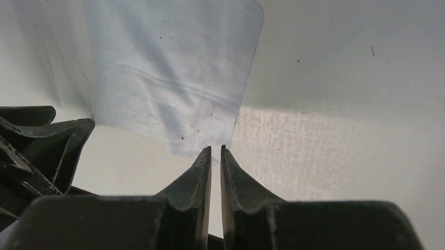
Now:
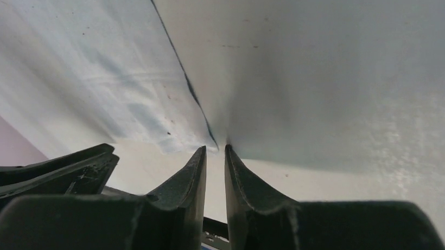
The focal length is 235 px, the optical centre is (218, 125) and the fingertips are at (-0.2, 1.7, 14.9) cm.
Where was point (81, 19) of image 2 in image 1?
[169, 29]
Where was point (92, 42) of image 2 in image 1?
[164, 48]
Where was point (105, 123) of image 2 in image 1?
[103, 104]
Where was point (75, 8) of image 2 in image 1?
[171, 21]
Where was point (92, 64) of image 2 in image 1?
[144, 61]
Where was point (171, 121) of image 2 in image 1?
[196, 130]
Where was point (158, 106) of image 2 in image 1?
[191, 115]
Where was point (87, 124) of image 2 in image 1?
[65, 94]
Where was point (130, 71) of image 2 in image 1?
[186, 83]
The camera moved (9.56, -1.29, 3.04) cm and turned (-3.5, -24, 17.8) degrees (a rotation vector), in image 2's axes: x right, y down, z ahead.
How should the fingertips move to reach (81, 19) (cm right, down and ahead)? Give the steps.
Same point in image 1: (169, 29)
Lens distortion: small
Corrected for the turn = (169, 29) rotated by (3.5, 24, -17.8) degrees = (238, 19)
Parallax in x = 238 - 81 = 157 px
Pixels from centre = 238 - 218 = 20 px
Depth = (focal length * move right - pixels from centre * move ahead) / parallax = (235 * 9.56 - 20 * 3.04) / 157 = (2246.6 - 60.8) / 157 = 2185.8 / 157 = 13.9 cm
Right of the camera ≈ -8.2 cm
Down from the camera ≈ -6.4 cm
Offset = (right, down, depth) - fingertips = (-8.2, -6.4, 13.9) - (-0.2, 1.7, 14.9) = (-8.0, -8.1, -1.0) cm
Between the fingers? no
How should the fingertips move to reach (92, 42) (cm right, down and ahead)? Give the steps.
Same point in image 1: (164, 48)
Lens distortion: small
Corrected for the turn = (164, 48) rotated by (3.5, 24, -17.8) degrees = (239, 39)
Parallax in x = 239 - 92 = 147 px
Pixels from centre = 239 - 218 = 21 px
Depth = (focal length * move right - pixels from centre * move ahead) / parallax = (235 * 9.56 - 21 * 3.04) / 147 = (2246.6 - 63.84) / 147 = 2182.76 / 147 = 14.8 cm
Right of the camera ≈ -8.0 cm
Down from the camera ≈ -5.4 cm
Offset = (right, down, depth) - fingertips = (-8.0, -5.4, 14.8) - (-0.2, 1.7, 14.9) = (-7.8, -7.1, -0.1) cm
Between the fingers? no
